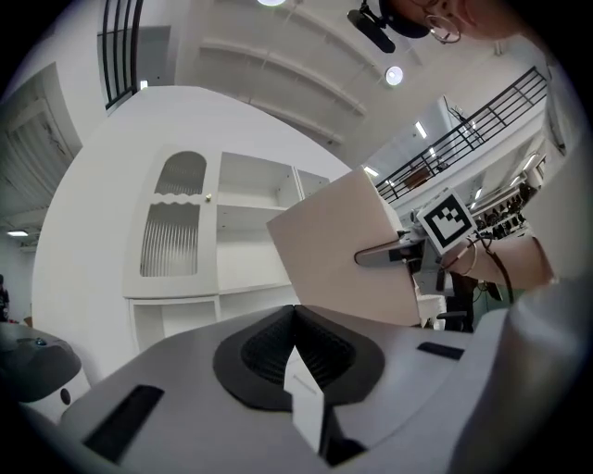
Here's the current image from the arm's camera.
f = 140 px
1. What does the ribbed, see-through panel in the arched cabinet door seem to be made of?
Fluted glass or clear plastic
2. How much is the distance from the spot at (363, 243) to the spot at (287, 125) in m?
1.81
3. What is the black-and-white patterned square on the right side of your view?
It is a fiducial marker, a printed square tag with a blocky pattern.
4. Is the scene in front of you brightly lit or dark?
Brightly lit
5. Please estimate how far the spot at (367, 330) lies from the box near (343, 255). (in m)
0.19
